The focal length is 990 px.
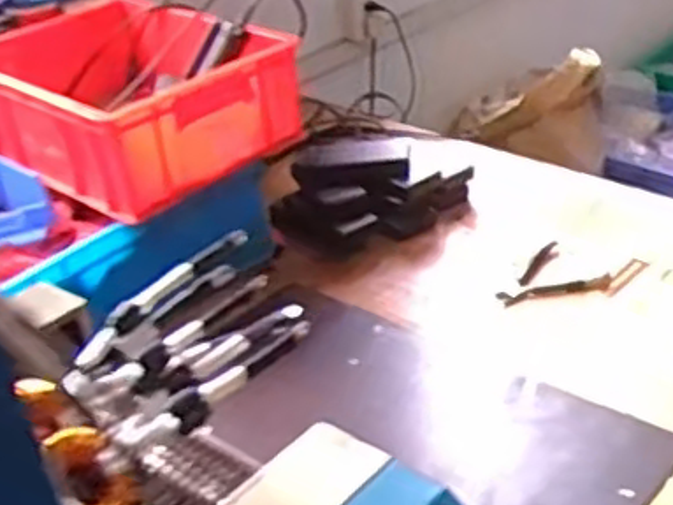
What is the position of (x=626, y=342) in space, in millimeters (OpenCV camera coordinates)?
(337, 104, 1135)

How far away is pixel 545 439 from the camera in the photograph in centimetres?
102.6

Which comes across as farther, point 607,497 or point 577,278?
point 577,278

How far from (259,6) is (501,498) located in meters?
0.658

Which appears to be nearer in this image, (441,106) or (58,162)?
(58,162)

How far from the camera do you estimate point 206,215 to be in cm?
123.0

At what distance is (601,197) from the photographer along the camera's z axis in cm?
136.5

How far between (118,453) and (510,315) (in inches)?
24.88

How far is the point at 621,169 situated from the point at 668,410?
1254mm

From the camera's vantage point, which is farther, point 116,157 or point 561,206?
point 561,206

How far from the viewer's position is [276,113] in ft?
3.993

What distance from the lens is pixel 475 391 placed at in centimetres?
111.5

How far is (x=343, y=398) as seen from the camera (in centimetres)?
114.1

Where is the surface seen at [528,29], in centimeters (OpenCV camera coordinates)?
(43.5, -50.7, 221.0)

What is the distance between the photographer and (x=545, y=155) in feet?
6.401

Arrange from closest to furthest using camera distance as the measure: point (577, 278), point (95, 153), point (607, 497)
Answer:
point (607, 497) < point (95, 153) < point (577, 278)

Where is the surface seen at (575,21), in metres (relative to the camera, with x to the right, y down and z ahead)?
(0.580, -0.558, 2.354)

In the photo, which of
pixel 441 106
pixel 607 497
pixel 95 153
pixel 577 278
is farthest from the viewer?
pixel 441 106

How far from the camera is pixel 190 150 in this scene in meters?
1.160

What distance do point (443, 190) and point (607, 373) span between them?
0.381 metres

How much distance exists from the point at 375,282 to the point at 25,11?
56.7 cm

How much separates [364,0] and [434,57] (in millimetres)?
204

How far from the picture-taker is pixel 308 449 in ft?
2.333
